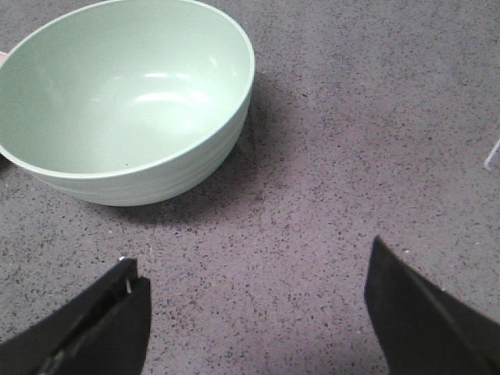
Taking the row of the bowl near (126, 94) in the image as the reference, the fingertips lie below it.
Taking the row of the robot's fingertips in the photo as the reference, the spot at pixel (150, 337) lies below it.
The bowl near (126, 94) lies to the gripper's left.
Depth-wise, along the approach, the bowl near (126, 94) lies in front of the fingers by 11.0 inches.
